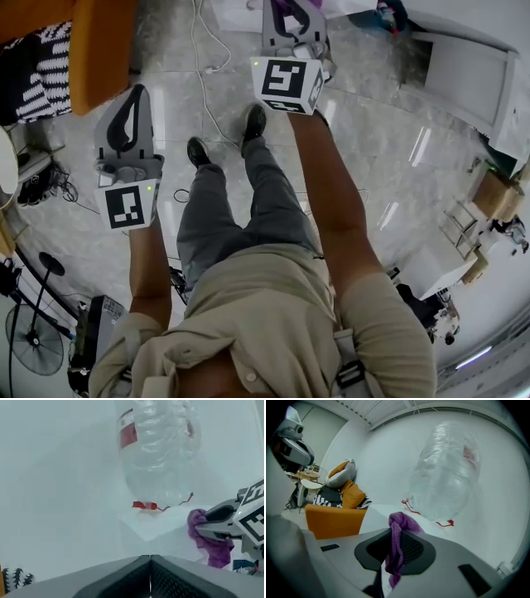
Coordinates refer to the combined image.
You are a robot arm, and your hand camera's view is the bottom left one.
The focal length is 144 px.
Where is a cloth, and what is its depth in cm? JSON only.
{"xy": [204, 542], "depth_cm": 31.2}
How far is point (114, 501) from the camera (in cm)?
64.7
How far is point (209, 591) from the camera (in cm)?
5.9
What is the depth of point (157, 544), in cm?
31.8
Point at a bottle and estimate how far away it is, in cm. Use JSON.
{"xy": [157, 438], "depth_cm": 38.0}
